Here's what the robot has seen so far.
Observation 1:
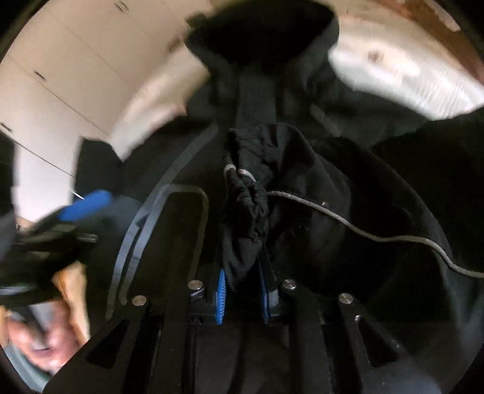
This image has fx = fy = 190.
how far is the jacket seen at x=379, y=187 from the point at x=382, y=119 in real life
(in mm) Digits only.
99

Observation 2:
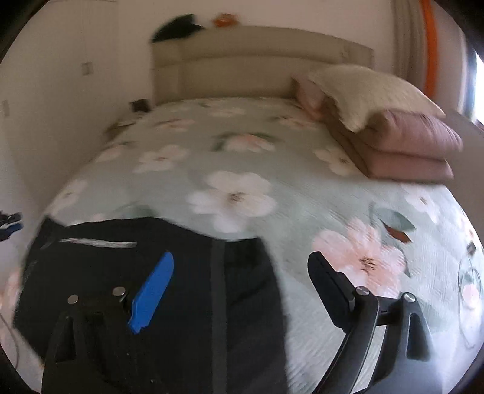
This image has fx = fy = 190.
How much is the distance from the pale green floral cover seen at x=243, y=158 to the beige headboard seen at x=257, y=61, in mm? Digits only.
1081

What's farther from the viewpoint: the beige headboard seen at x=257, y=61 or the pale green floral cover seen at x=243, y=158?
beige headboard

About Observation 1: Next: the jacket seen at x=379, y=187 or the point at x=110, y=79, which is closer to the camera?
jacket seen at x=379, y=187

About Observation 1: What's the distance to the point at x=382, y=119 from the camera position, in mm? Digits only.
143

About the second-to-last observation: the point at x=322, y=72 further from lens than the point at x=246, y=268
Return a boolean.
true

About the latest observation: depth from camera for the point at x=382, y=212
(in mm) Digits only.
385

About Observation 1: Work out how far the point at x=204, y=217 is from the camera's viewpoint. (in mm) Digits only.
185

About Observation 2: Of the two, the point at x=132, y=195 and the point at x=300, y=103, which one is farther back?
point at x=300, y=103

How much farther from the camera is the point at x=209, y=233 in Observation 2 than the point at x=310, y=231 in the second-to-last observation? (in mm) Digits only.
246

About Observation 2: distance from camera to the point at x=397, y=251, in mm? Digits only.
296

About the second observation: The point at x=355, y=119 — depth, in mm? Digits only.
509

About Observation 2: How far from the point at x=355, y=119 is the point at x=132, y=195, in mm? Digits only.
754

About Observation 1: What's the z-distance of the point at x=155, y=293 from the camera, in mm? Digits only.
173

